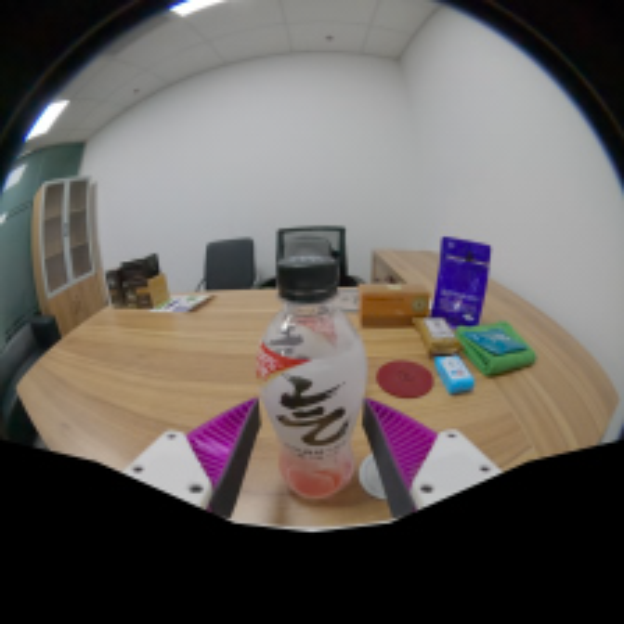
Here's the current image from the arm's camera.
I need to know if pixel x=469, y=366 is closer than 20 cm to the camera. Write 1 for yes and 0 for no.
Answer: 0
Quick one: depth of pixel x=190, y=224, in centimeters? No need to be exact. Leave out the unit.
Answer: 170
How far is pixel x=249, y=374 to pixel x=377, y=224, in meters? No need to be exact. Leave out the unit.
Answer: 1.59
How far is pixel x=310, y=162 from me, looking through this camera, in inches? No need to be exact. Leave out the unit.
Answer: 60
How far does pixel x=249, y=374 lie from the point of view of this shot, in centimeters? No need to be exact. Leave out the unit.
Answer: 38
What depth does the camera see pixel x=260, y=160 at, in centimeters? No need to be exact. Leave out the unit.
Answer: 151
